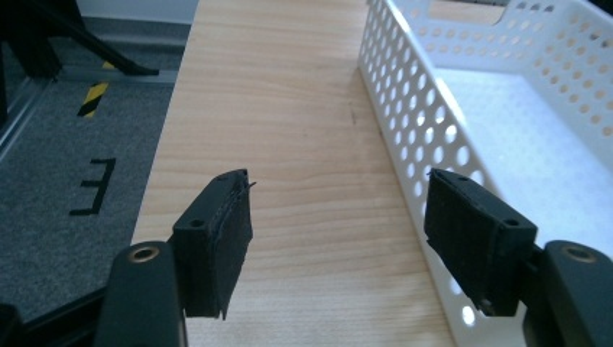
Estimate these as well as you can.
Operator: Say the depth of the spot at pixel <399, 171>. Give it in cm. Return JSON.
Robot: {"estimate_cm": 22.2}
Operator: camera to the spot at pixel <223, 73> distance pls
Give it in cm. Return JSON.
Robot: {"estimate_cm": 28.4}
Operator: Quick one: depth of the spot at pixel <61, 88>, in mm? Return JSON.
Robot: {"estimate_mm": 1066}
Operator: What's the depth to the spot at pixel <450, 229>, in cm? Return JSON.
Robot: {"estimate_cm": 8.8}
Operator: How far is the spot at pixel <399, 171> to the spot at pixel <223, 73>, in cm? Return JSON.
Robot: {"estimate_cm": 17.8}
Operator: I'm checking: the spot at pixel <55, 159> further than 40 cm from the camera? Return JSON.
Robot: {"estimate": true}
